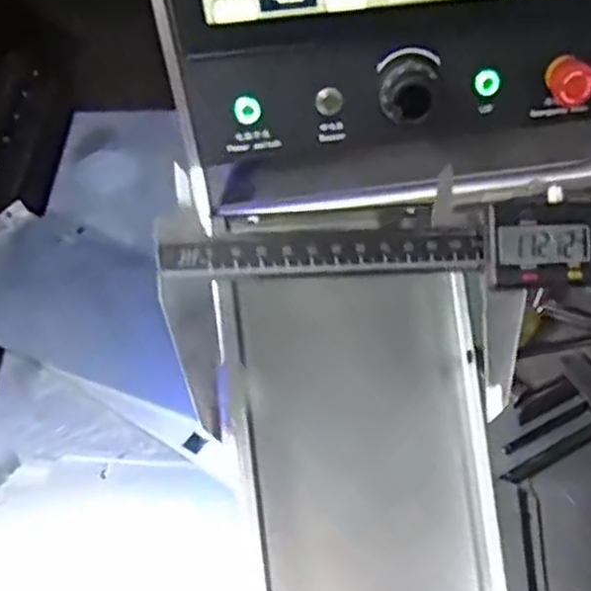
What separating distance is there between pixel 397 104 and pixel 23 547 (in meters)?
0.50

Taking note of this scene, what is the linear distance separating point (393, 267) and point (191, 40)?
1.448 ft

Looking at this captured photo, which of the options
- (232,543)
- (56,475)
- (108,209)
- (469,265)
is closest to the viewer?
(469,265)

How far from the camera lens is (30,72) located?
1015 millimetres

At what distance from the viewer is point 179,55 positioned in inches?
26.78

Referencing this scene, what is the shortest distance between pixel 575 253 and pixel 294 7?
44.1 cm

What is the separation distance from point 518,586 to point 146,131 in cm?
64.3

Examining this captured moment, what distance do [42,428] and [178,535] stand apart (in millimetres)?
181

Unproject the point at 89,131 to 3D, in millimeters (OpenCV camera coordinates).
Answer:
(-235, -184, 911)

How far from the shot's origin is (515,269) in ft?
0.98

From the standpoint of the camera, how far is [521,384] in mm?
657

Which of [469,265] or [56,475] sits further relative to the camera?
[56,475]

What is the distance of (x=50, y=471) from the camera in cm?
64.0

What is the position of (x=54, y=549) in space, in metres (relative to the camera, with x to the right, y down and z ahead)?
(-0.195, 0.208, 0.595)

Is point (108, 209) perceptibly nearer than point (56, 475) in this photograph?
No

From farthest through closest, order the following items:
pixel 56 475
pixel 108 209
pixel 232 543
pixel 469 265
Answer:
1. pixel 108 209
2. pixel 56 475
3. pixel 232 543
4. pixel 469 265

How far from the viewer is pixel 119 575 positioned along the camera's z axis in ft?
1.86

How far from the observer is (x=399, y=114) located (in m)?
0.70

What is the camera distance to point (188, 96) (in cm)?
69.8

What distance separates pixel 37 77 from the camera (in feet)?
3.32

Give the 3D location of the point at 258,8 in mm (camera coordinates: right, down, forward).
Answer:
(-28, -238, 662)

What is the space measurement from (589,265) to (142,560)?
0.42 m
